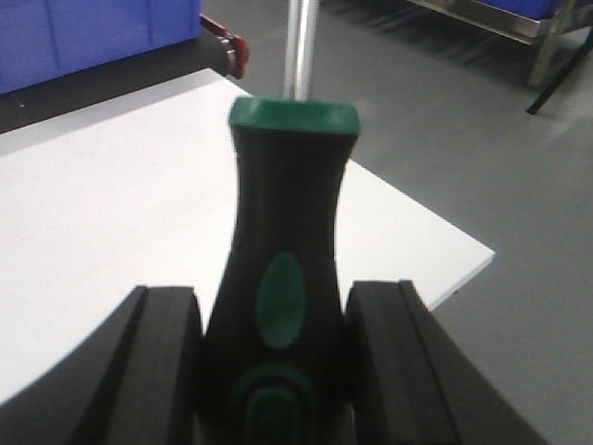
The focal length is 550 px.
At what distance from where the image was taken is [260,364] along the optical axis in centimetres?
9.9

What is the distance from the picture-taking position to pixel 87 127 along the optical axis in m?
0.929

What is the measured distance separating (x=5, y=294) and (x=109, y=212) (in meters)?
0.177

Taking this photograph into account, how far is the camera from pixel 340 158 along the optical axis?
9.9 cm

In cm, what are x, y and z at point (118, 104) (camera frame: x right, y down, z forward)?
(-32.5, -21.4, 98.7)

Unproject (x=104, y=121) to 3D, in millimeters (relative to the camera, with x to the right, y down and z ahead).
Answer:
(-335, -176, 947)

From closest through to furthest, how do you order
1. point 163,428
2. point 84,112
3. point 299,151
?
point 163,428 → point 299,151 → point 84,112

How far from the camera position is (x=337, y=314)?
0.104 meters

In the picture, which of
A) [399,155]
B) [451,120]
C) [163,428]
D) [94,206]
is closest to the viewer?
[163,428]

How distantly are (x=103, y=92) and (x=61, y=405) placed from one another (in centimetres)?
101.2

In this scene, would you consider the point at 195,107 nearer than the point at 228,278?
No

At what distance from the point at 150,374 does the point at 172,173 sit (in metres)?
0.799

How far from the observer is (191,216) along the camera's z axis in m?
0.788

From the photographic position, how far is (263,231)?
0.099 m

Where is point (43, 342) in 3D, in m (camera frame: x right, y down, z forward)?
(-0.280, 0.132, 0.617)

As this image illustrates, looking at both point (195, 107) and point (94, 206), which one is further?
point (195, 107)

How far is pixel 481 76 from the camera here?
274.7cm

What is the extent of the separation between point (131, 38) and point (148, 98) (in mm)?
122

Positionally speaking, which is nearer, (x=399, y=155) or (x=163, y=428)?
(x=163, y=428)

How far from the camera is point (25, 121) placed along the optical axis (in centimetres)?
91.7

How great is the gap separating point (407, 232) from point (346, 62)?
2.158m

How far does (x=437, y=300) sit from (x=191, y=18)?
2.432 feet

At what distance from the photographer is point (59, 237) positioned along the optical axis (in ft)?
2.421
